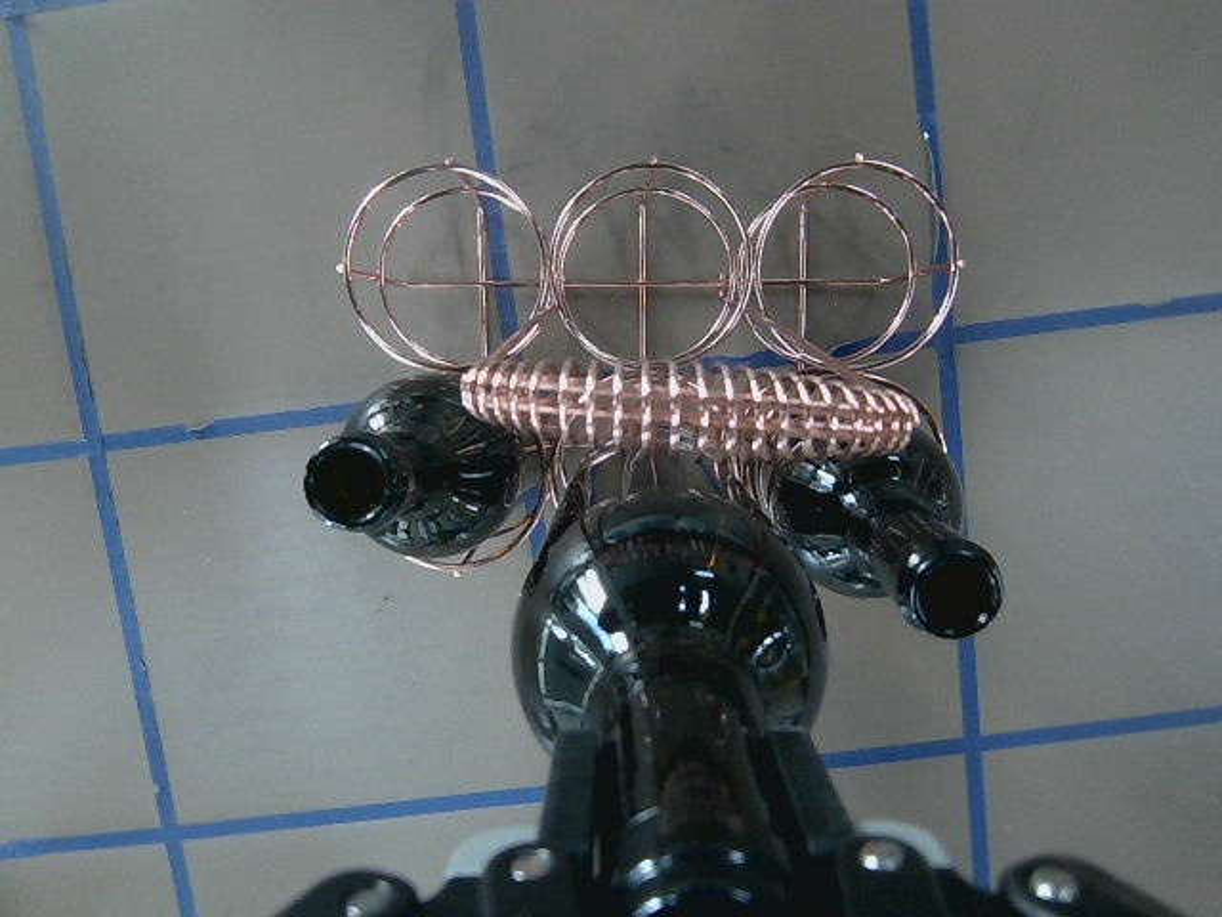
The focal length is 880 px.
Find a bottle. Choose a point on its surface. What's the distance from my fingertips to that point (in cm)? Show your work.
Where the fingertips would meet: pixel (682, 785), depth ≈ 16.0 cm
Bottle: pixel (417, 476), depth ≈ 26.3 cm
Forward = object depth - fingertip depth = 26.3 - 16.0 = 10.3 cm
Right of the fingertips ≈ -7.2 cm
Down from the fingertips ≈ -5.3 cm
Straight-line distance = √(forward² + right² + down²) = √(10.3² + (-7.2)² + (-5.3)²) = 13.6 cm
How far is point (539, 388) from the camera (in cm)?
17.2
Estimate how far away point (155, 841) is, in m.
0.533
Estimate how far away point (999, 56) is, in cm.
46.7
